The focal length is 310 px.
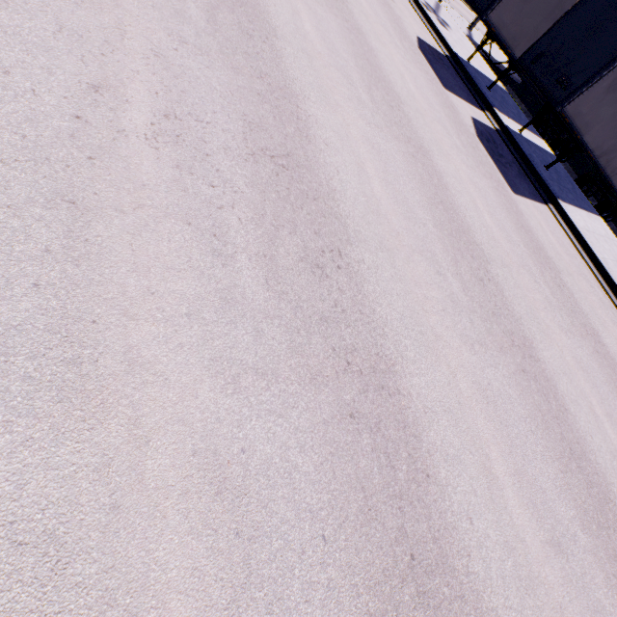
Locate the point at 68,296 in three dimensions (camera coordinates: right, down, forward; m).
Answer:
(-1.81, -0.09, 2.34)

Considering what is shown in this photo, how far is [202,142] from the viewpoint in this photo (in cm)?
380

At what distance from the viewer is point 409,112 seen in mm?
8188

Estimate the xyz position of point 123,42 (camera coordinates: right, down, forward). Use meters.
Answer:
(-2.33, -3.35, 3.89)

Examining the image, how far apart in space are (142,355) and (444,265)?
4910 millimetres

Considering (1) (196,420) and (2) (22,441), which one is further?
(1) (196,420)

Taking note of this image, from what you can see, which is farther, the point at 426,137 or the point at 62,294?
the point at 426,137

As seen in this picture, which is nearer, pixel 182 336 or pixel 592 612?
pixel 182 336

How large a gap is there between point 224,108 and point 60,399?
4.11m

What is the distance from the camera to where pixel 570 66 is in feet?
31.2

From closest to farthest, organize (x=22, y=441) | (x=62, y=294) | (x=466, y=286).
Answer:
(x=22, y=441)
(x=62, y=294)
(x=466, y=286)

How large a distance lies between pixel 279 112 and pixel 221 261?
3277mm

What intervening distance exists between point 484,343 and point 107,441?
199 inches

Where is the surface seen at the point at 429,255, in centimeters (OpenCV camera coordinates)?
(209, -91, 532)

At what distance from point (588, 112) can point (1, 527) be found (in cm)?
1581

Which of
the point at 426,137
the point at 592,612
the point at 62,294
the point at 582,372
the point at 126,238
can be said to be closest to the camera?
the point at 62,294

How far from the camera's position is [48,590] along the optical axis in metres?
1.67

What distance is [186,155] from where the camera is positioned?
357 cm

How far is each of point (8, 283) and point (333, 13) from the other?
10.9 m

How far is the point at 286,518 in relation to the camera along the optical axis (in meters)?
2.40

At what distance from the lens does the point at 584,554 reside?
153 inches

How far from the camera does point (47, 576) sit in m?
1.68

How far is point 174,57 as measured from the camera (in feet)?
14.0
